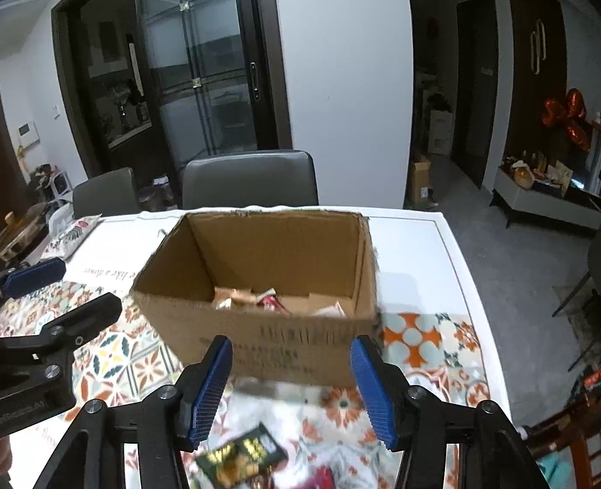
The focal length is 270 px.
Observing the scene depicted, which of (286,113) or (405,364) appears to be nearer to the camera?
(405,364)

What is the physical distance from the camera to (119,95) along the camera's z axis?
2113 mm

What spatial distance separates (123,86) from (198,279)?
3.178 meters

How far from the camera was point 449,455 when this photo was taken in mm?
193

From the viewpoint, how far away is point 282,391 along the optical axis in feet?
0.937

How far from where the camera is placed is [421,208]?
1433 millimetres

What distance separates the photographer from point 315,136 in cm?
125.4

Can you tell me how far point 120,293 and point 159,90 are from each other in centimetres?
138.5

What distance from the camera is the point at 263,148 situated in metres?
1.401

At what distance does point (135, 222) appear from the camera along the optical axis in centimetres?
66.3

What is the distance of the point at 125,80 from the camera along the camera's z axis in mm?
2132

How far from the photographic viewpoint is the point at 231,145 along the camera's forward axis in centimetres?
145.5

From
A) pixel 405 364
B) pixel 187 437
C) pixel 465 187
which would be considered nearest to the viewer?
pixel 187 437

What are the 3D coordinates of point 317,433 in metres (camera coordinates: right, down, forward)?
(0.021, 0.208, 0.240)

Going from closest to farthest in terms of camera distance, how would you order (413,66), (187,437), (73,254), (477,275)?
(187,437) < (73,254) < (413,66) < (477,275)

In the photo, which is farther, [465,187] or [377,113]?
[465,187]

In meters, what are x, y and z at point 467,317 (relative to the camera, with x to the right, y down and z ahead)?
(0.260, 0.106, 0.340)

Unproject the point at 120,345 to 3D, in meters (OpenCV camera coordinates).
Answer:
(-0.296, 0.159, 0.341)

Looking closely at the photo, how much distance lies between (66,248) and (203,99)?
1.105m

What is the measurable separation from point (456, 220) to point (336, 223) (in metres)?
1.928

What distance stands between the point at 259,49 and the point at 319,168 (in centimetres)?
71.9

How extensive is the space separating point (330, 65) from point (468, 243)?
1.430 meters

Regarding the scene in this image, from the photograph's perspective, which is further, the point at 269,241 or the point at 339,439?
the point at 269,241
